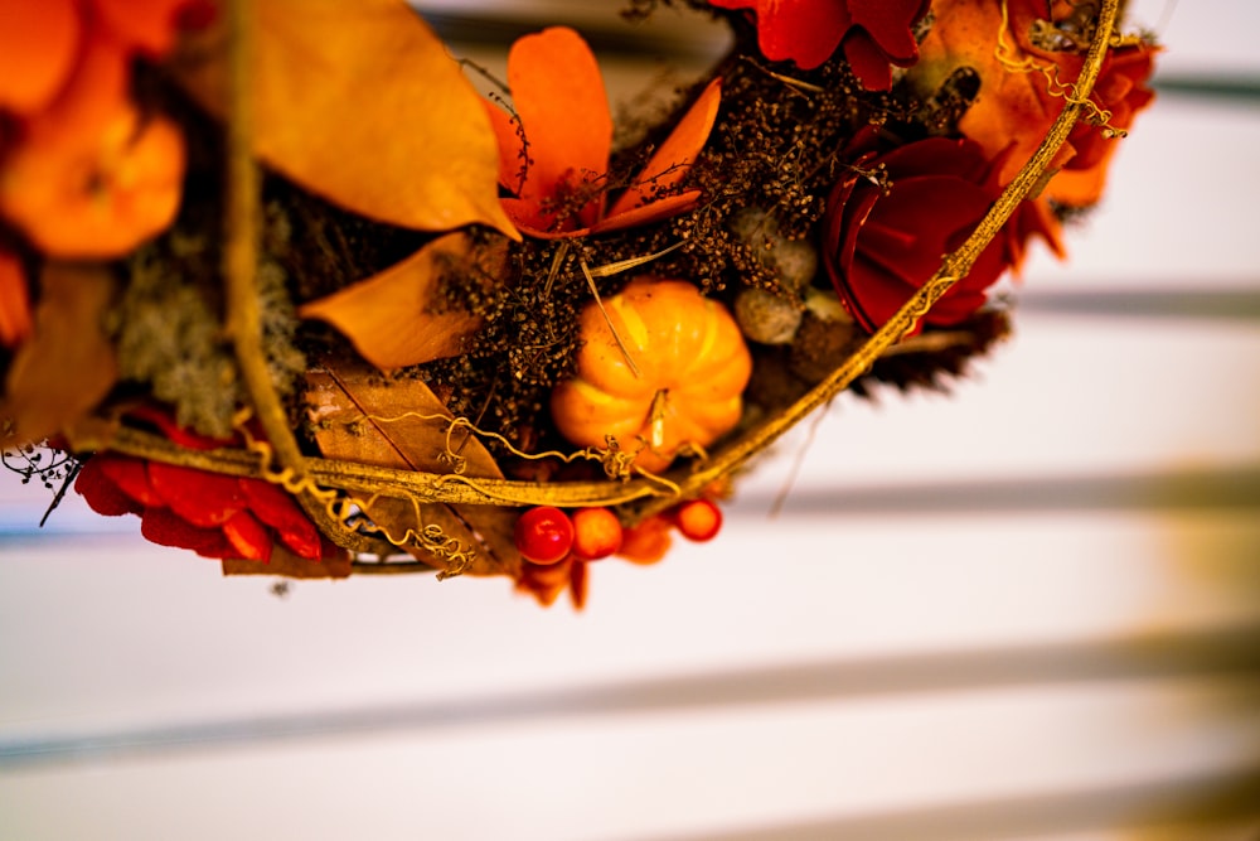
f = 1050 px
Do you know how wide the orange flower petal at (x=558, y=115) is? Best guess: 1.8 cm.
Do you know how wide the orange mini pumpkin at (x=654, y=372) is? Best guess: 4.2 cm.
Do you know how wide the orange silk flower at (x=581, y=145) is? Best guess: 5.0 cm.
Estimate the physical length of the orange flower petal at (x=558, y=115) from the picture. Approximately 4.1 cm.
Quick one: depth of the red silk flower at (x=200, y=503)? I'd say 19.4 cm.
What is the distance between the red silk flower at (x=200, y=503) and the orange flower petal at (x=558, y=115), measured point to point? Around 10.4 cm, point to point.
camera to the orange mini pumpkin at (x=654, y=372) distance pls Approximately 21.3 cm.
